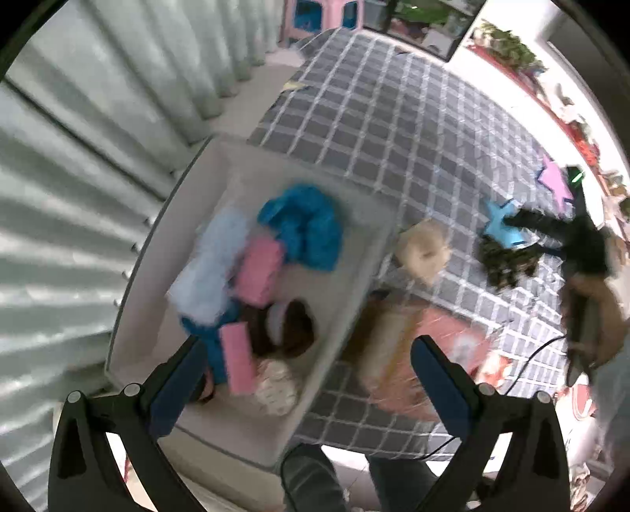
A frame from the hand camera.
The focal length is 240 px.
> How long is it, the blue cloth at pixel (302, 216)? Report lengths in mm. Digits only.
94
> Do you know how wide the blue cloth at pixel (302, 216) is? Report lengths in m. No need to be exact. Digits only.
0.06
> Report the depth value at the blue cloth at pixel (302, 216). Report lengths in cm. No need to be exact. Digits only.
24
